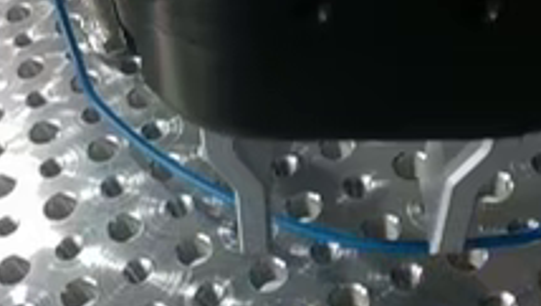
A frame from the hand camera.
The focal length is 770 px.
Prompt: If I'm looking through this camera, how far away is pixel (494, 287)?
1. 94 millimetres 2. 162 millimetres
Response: 2

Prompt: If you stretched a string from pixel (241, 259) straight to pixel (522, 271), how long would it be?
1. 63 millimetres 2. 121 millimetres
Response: 1

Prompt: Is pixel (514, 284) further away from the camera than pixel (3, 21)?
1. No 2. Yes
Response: 1

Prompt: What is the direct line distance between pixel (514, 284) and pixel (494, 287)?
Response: 4 millimetres

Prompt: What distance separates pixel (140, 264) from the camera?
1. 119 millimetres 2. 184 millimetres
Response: 2

